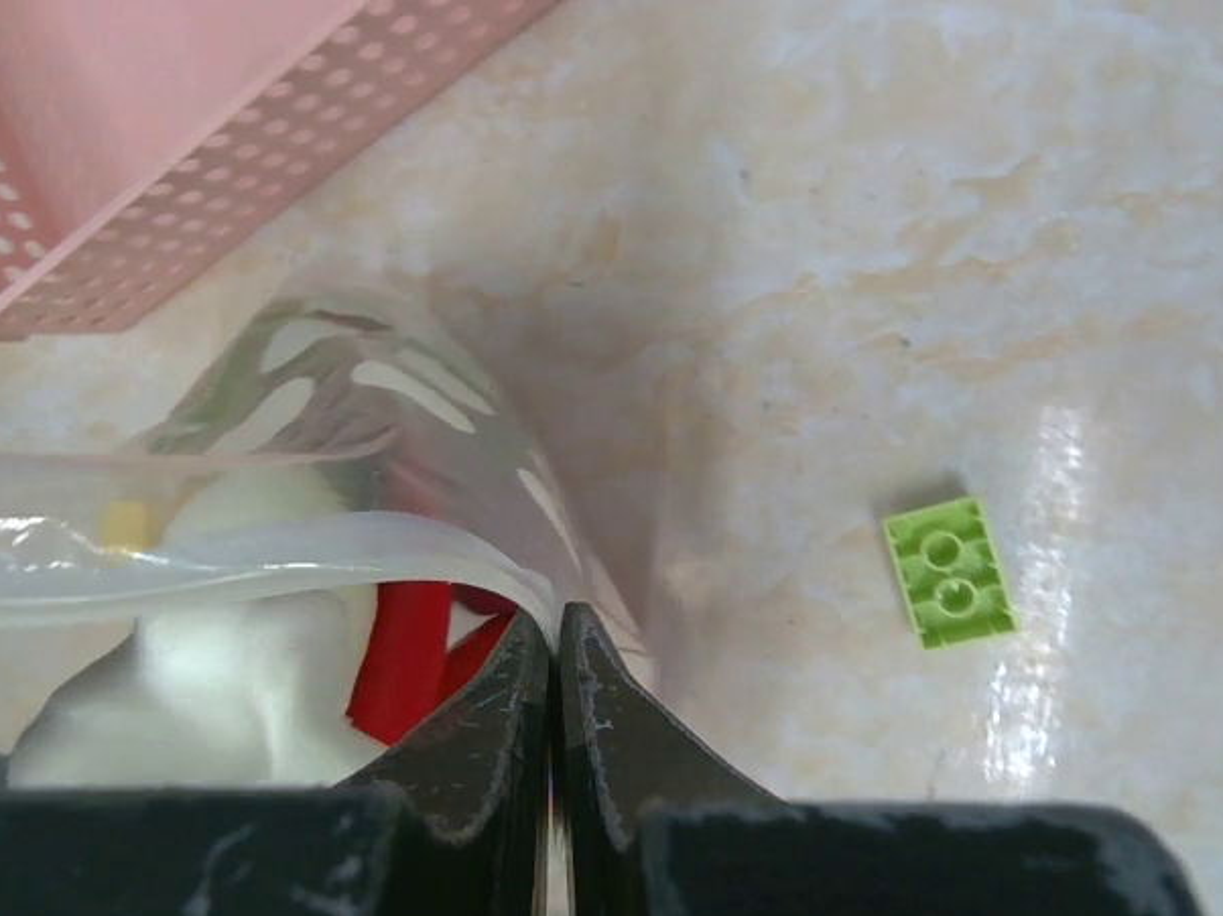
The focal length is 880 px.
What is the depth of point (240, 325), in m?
0.388
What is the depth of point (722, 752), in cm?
34.4
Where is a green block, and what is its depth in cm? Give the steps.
Pixel: (937, 537)
Endpoints: (930, 507), (968, 637)
Span in pixels = √((968 − 930)² + (637 − 507)²) = 135 px
Actual span ≈ 4.6 cm
Depth = focal length × actual span ÷ span in pixels = 880 × 4.6 ÷ 135 = 30.0 cm
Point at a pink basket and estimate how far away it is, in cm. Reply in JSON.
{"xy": [129, 122], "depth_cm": 39.5}
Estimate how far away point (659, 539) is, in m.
0.343
